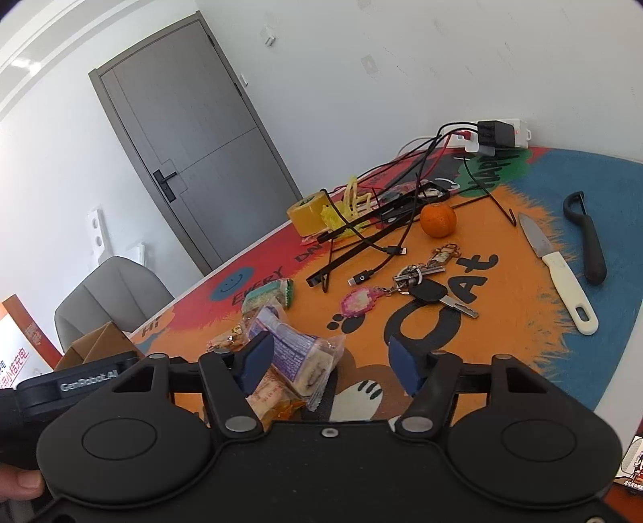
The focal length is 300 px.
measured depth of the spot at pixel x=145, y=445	0.042 m.
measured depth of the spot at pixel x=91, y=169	1.408 m.
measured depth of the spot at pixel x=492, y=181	0.379 m.
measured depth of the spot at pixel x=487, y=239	0.284 m.
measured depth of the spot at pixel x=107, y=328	0.312 m.
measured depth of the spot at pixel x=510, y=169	0.381 m.
